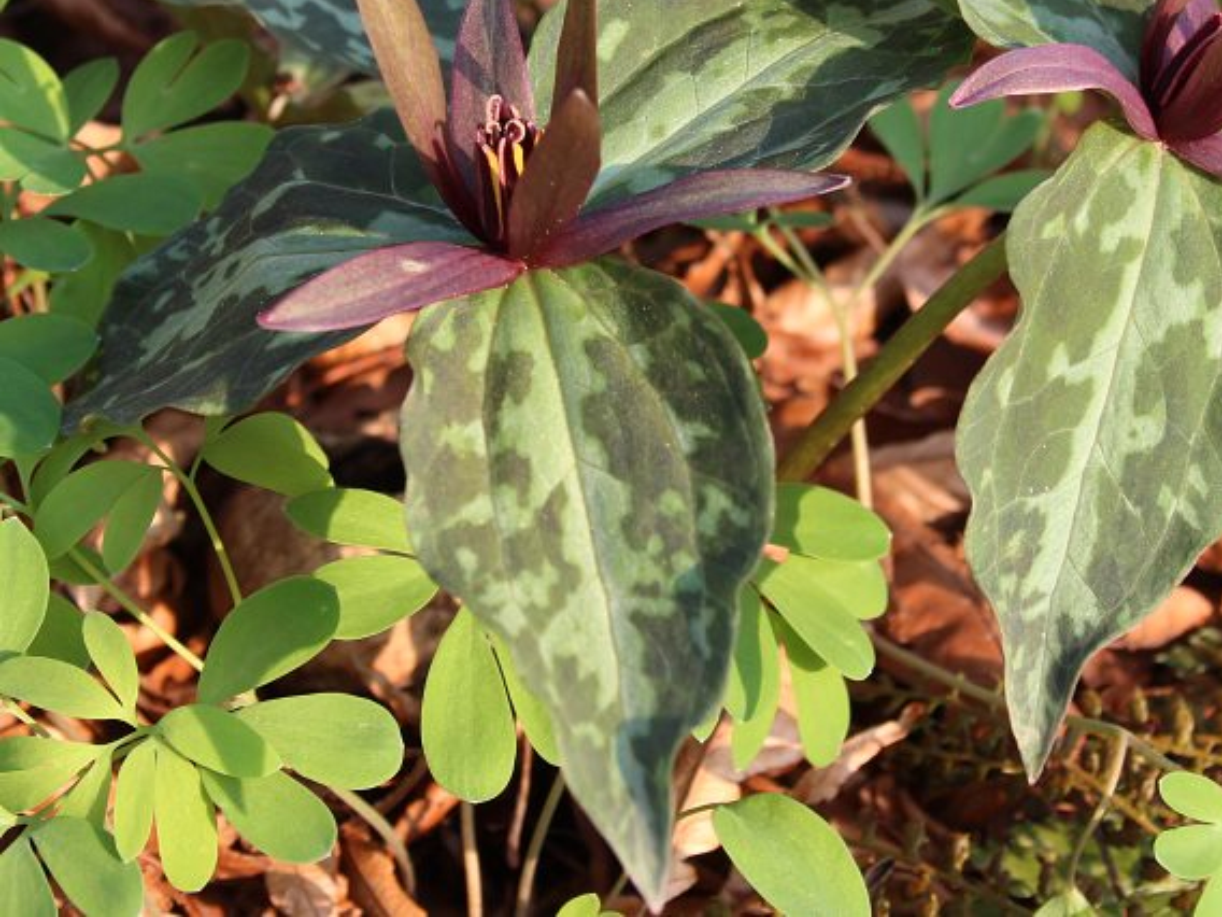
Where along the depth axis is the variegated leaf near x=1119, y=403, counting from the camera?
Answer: 34.2 cm.
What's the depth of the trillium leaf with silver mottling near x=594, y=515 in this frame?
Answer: 31.9 cm.
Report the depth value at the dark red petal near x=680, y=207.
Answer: 32.4 cm.
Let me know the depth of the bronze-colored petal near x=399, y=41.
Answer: 33.3 cm.
